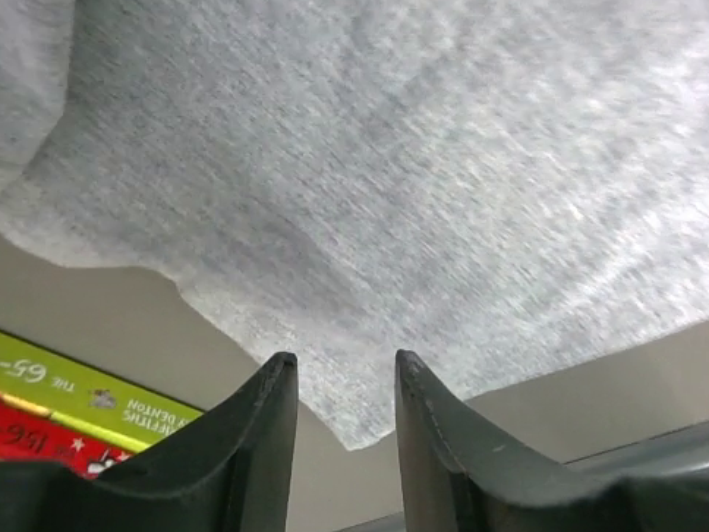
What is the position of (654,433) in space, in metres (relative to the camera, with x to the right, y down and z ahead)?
(0.136, 0.076, 0.259)

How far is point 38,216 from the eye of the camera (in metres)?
0.17

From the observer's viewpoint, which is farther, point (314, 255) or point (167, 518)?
point (314, 255)

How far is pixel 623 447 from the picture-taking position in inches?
10.52

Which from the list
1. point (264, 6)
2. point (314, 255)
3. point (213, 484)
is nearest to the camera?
point (213, 484)

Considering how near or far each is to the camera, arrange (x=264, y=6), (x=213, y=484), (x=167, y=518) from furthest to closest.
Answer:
1. (x=264, y=6)
2. (x=213, y=484)
3. (x=167, y=518)

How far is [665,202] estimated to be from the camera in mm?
167

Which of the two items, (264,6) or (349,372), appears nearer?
(264,6)

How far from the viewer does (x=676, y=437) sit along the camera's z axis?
0.26 m

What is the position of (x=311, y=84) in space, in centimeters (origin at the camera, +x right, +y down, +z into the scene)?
(-1.0, -4.3, 13.9)

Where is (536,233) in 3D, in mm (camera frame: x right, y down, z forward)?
(55, -10, 174)

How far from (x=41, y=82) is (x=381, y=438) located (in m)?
0.20

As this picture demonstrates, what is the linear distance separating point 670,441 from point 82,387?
0.849ft

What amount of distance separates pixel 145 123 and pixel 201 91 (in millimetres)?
18

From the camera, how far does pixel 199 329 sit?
0.666 feet

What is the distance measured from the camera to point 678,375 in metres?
0.23

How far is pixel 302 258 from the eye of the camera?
0.18 meters

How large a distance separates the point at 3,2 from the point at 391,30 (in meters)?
0.08

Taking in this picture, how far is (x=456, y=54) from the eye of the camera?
13.5cm

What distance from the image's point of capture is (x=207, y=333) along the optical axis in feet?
0.67

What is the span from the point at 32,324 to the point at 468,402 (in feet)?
0.56

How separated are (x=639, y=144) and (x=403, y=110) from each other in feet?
0.21

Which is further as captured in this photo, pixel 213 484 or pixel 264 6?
pixel 264 6
